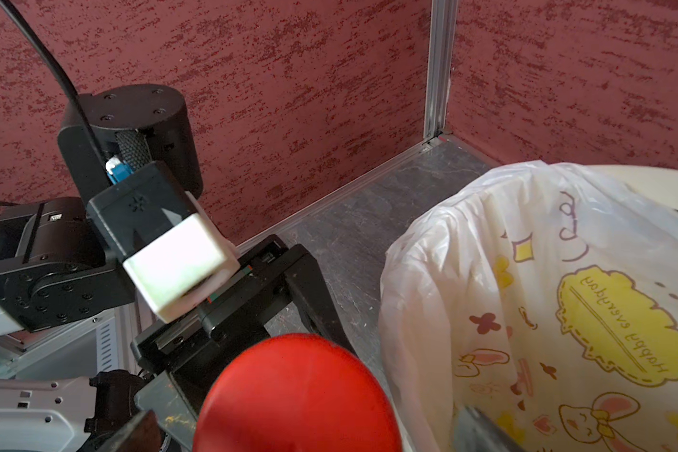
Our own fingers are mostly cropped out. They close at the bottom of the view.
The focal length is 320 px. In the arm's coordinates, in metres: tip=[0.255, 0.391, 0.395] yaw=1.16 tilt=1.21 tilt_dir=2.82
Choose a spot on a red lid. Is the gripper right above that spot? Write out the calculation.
Red lid: at (298, 443)
Where the gripper would land: (305, 431)
Error right in the picture: about -0.002 m
Error up in the picture: about -0.003 m
Picture right, in the arm's axes = (cos(yaw), sin(yaw)) = (cos(1.16), sin(1.16)) = (0.399, 0.917)
Picture up, in the arm's axes = (-sin(yaw), cos(yaw)) = (-0.917, 0.399)
Move = error right * picture right + error up * picture up = -0.002 * (0.399, 0.917) + (-0.003) * (-0.917, 0.399) = (0.002, -0.003) m
Goal = tip + move = (0.255, 0.391) + (0.002, -0.003) = (0.257, 0.388) m
Length of the move = sqrt(0.002^2 + (-0.003)^2) = 0.004 m
Lined up (within 0.02 m)? 0.004 < 0.02, so yes
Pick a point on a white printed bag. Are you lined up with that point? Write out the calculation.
White printed bag: at (544, 313)
Where the gripper would land: (305, 431)
Error right in the picture: about 0.164 m
Error up in the picture: about 0.116 m
Picture right, in the arm's axes = (cos(yaw), sin(yaw)) = (cos(1.16), sin(1.16)) = (0.399, 0.917)
Picture up, in the arm's axes = (-sin(yaw), cos(yaw)) = (-0.917, 0.399)
Move = error right * picture right + error up * picture up = 0.164 * (0.399, 0.917) + 0.116 * (-0.917, 0.399) = (-0.041, 0.197) m
Goal = tip + move = (0.255, 0.391) + (-0.041, 0.197) = (0.214, 0.588) m
Length of the move = sqrt((-0.041)^2 + 0.197^2) = 0.201 m
Lined up (within 0.02 m)? 0.201 >= 0.02, so no
